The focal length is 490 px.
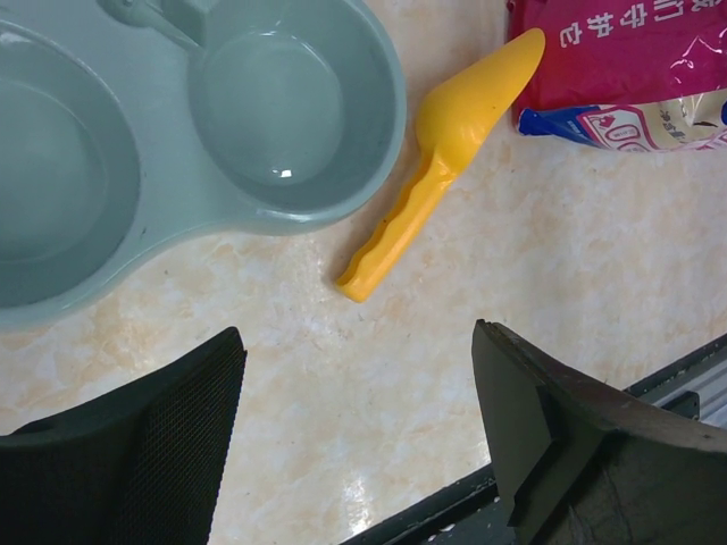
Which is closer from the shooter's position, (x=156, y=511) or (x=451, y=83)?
(x=156, y=511)

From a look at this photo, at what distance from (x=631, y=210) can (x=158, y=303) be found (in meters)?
0.46

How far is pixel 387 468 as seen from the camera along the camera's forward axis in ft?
1.31

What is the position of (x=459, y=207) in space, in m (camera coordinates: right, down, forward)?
(0.077, -0.052, 0.395)

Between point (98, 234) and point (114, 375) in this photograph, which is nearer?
point (98, 234)

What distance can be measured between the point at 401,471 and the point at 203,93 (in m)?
0.32

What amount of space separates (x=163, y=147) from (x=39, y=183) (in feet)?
0.25

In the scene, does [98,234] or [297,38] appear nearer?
[98,234]

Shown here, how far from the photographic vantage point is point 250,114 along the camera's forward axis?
0.30 m

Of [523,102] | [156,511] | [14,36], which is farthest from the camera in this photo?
[523,102]

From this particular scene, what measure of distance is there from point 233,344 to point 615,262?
0.47m

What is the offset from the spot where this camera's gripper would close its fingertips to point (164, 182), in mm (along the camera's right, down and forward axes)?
(-97, -63, 89)

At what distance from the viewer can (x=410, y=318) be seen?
1.271 feet

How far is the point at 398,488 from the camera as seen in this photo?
407 mm

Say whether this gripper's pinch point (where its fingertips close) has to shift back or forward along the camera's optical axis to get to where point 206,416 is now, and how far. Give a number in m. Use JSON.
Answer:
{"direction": "back", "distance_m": 0.041}

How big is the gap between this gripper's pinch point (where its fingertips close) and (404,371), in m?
0.25

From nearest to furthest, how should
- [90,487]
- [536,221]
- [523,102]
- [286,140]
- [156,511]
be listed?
[90,487], [156,511], [286,140], [523,102], [536,221]

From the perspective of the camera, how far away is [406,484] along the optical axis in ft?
1.35

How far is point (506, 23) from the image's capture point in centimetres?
39.0

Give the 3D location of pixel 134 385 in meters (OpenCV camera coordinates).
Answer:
(-0.044, 0.022, 0.093)

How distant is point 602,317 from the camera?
1.654 feet

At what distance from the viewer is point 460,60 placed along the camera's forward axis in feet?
1.23

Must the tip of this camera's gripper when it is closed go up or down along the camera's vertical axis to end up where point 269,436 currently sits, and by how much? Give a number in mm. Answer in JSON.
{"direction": "down", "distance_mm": 96}

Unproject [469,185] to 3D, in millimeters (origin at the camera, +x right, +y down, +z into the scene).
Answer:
(86, -70, 396)

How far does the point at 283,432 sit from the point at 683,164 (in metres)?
0.51

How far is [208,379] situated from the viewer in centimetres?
10.8

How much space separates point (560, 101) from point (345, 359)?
252 millimetres
